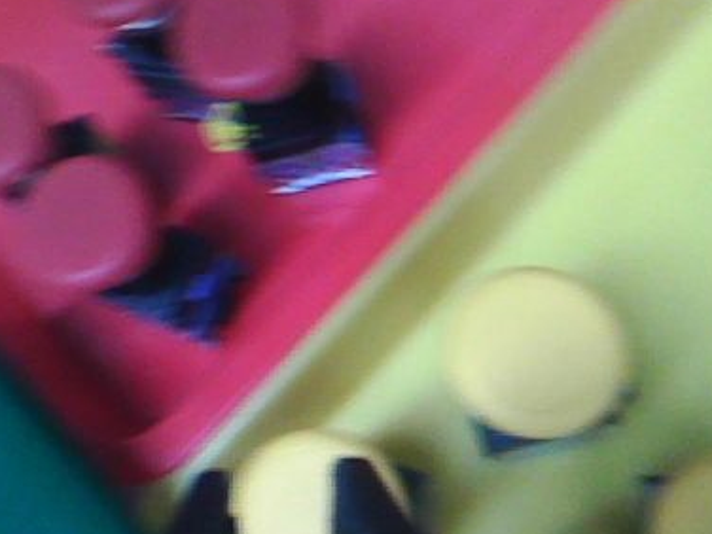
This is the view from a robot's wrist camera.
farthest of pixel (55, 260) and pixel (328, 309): pixel (328, 309)
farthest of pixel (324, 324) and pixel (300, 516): pixel (324, 324)
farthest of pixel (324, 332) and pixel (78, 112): pixel (78, 112)
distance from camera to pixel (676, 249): 0.28 m
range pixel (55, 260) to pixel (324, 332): 0.08 m
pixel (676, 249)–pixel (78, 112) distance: 0.21 m
